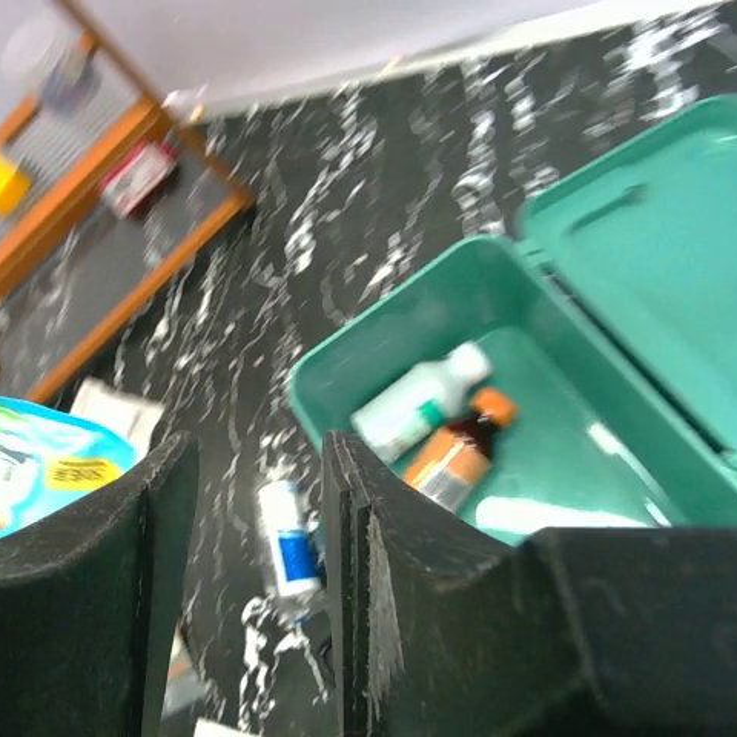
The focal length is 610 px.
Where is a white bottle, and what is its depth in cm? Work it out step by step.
Location: (424, 398)
Edges: (405, 373), (443, 421)
Apparent span = √((443 - 405)² + (421 - 373)²) = 61 px
Real span ≈ 4.3 cm
Distance = focal length × real span / apparent span = 610 × 4.3 / 61 = 43.0 cm
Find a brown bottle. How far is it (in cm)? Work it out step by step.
Location: (452, 461)
Edges: (440, 428), (490, 464)
Apparent span = √((490 - 440)² + (464 - 428)²) = 62 px
Real span ≈ 4.0 cm
Distance = focal length × real span / apparent span = 610 × 4.0 / 62 = 39.4 cm
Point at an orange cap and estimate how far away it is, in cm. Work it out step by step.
Location: (490, 403)
Edges: (476, 395), (513, 417)
Apparent span = √((513 - 476)² + (417 - 395)²) = 43 px
Real span ≈ 2.8 cm
Distance = focal length × real span / apparent span = 610 × 2.8 / 43 = 39.7 cm
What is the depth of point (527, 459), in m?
0.413
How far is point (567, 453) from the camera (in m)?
0.403
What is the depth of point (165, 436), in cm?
55.5
